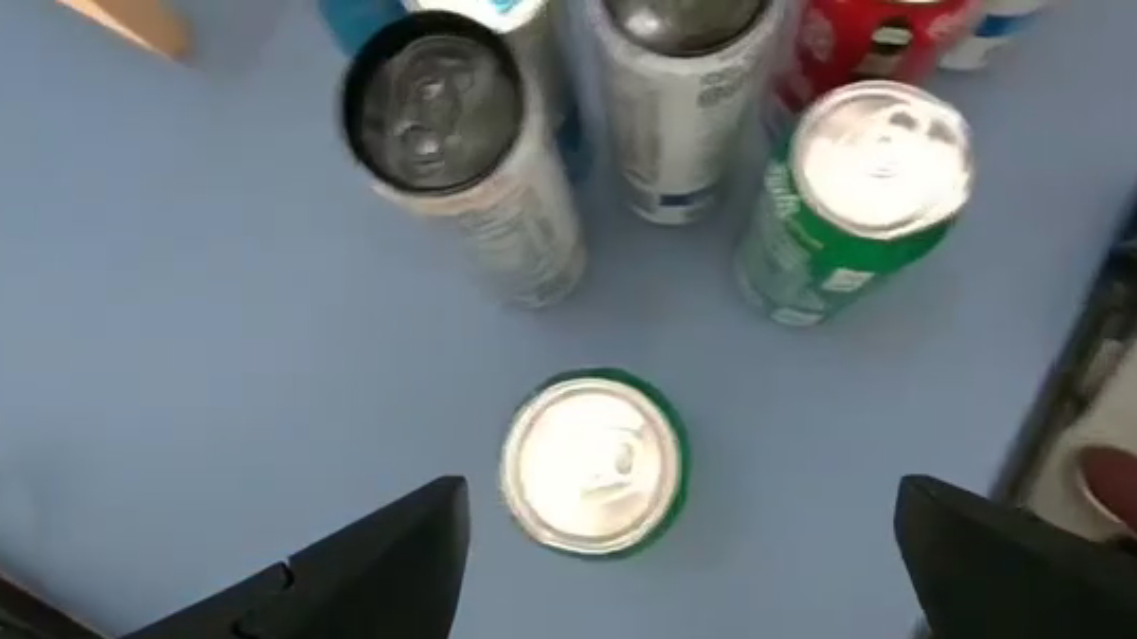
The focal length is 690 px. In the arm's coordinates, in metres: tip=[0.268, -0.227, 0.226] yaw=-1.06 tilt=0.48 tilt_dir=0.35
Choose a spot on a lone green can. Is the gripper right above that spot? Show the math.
Lone green can: at (596, 464)
Going straight down, the gripper lands at: (627, 490)
Error right in the image ≈ -0.010 m
Error up in the image ≈ 0.008 m
Image right, in the arm's axes = (cos(yaw), sin(yaw)) = (cos(-1.06), sin(-1.06)) = (0.489, -0.872)
Image up, in the arm's axes = (-sin(yaw), cos(yaw)) = (0.872, 0.489)
Move = error right × image right + error up × image up = -0.010 × (0.489, -0.872) + 0.008 × (0.872, 0.489) = (0.002, 0.013) m
Target = tip + move = (0.268, -0.227) + (0.002, 0.013) = (0.270, -0.214) m
Length of the move = √(0.002² + 0.013²) = 0.013 m
Lined up (within 0.02 m)? 0.013 < 0.02, so yes
